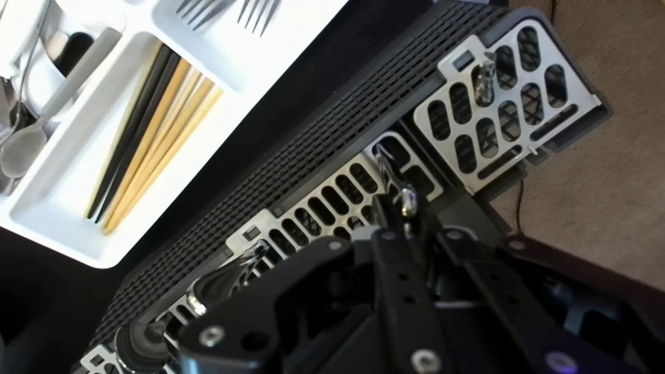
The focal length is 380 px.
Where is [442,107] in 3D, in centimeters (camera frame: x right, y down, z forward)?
(6.7, -5.0, 23.7)

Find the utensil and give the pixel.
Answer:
(397, 182)

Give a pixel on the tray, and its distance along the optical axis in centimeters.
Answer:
(65, 215), 36.7 centimeters

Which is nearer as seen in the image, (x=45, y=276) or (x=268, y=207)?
(x=268, y=207)

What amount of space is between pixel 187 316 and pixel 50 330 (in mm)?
289

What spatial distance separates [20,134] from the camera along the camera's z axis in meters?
0.306

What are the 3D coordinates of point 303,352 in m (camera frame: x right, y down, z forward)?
(-0.009, 0.046, 0.106)

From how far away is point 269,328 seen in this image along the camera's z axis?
8.8 cm

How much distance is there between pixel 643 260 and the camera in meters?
1.660

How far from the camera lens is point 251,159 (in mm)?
381

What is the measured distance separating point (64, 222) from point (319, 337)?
354 millimetres

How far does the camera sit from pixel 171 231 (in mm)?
408

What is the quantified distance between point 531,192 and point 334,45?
50.92 inches

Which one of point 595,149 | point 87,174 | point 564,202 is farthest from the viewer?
point 564,202

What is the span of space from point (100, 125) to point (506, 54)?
32.8 centimetres

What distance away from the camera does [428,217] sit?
146mm

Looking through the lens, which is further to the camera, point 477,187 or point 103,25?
point 103,25

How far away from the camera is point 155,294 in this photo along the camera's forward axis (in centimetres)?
32.1

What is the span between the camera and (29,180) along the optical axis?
31.6 centimetres
